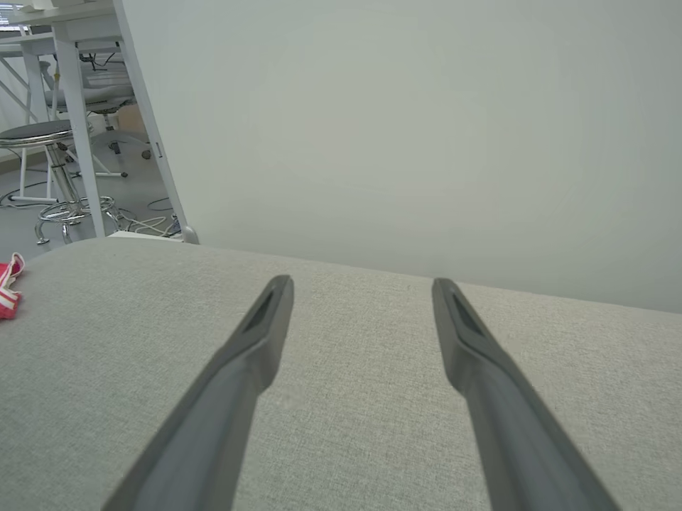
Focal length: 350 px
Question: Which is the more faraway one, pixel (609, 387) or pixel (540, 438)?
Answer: pixel (609, 387)

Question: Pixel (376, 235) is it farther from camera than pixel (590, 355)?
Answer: yes

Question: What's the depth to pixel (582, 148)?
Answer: 48.2cm

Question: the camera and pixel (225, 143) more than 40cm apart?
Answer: yes

